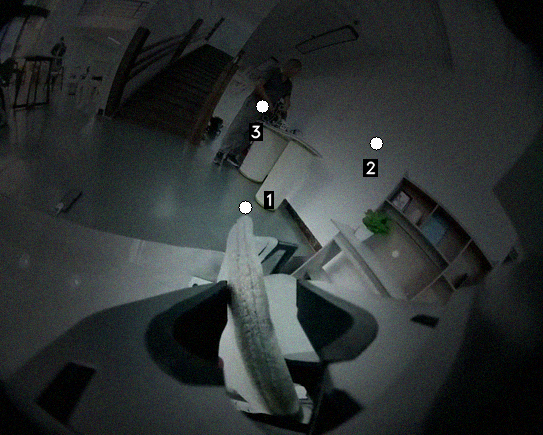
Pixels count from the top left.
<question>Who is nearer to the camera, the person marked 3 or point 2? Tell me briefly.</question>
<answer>Closer: point 2</answer>
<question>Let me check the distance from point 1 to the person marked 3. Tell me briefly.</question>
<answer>approx 1.38 m</answer>
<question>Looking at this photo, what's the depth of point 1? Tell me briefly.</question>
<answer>1.24 m from the camera.</answer>
